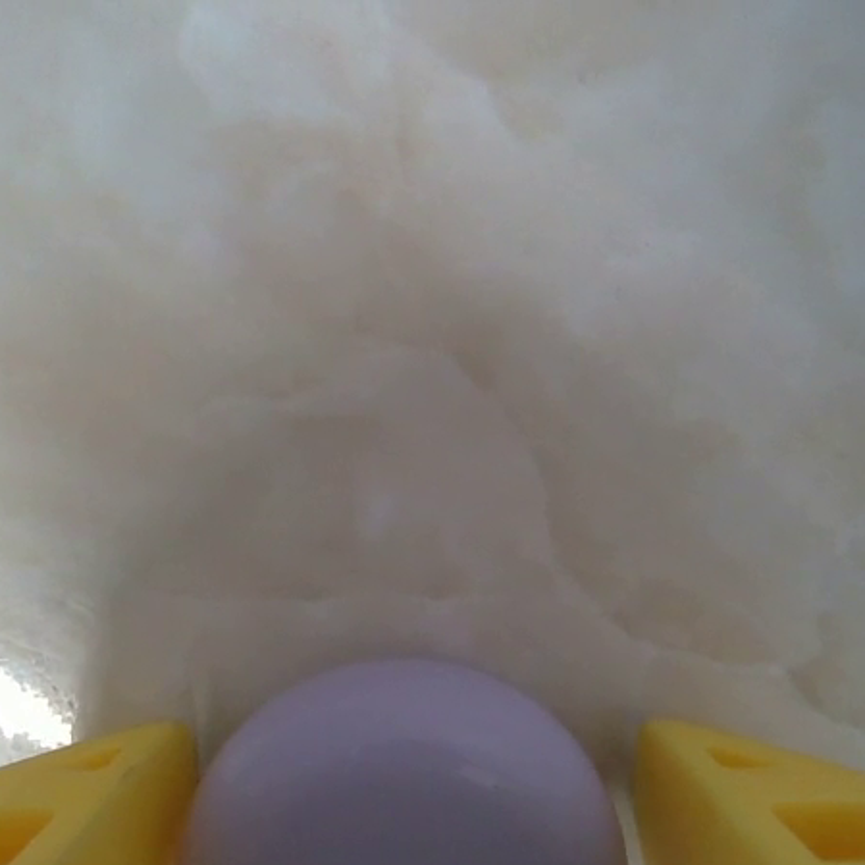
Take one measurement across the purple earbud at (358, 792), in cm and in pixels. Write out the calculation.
Physical span ≈ 4.3 cm
Edges: (199, 792), (605, 792)
Apparent span = 605 - 199 = 406 px
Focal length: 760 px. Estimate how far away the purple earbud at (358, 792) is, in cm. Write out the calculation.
Depth = focal length × physical span / apparent span = 760 × 4.3 / 406 = 8.0 cm
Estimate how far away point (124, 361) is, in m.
0.09
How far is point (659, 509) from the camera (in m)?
0.09
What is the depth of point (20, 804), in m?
0.07
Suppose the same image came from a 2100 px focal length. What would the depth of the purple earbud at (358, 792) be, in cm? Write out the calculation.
Depth = focal length × physical span / apparent span = 2100 × 4.3 / 406 = 22.2 cm
